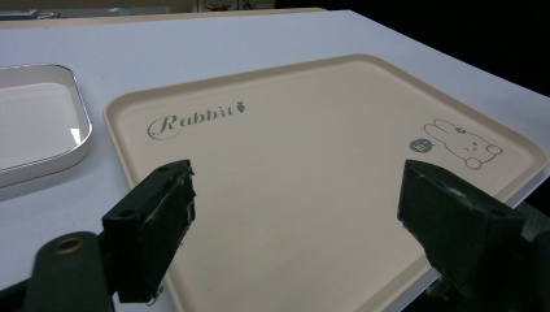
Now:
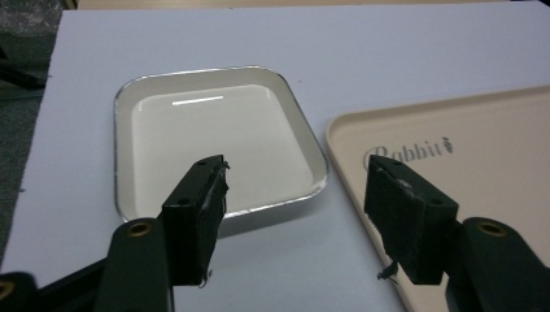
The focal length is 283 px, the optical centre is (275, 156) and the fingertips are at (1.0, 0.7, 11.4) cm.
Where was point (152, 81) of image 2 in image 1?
out of view
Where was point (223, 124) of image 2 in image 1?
out of view
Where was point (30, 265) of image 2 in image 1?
out of view
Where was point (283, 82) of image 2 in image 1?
[70, 74]
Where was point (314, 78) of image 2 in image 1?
[118, 73]
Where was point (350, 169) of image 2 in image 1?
[132, 137]
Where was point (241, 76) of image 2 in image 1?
[30, 74]
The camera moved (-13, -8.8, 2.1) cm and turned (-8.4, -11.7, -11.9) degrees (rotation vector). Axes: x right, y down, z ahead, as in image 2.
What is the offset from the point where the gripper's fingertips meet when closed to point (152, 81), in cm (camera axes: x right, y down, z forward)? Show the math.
Same point in image 1: out of view, so can't triangulate
Depth by eye ≈ 26.7 cm
Right of the camera = (x − centre x) × depth / focal length = (152 − 275) × 26.7 / 283 = -11.6 cm
Down from the camera = (y − centre y) × depth / focal length = (81 − 156) × 26.7 / 283 = -7.1 cm
From the fingertips = (right, down, depth) − fingertips = (-11.6, -7.1, 26.7) − (1.0, 0.7, 11.4) = (-12.6, -7.8, 15.3) cm
Between the fingers? no
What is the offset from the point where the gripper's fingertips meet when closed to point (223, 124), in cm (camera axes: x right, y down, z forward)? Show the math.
Same point in image 1: out of view, so can't triangulate
Depth by eye ≈ 25.6 cm
Right of the camera = (x − centre x) × depth / focal length = (223 − 275) × 25.6 / 283 = -4.7 cm
Down from the camera = (y − centre y) × depth / focal length = (124 − 156) × 25.6 / 283 = -2.9 cm
From the fingertips = (right, down, depth) − fingertips = (-4.7, -2.9, 25.6) − (1.0, 0.7, 11.4) = (-5.7, -3.6, 14.2) cm
Between the fingers? no
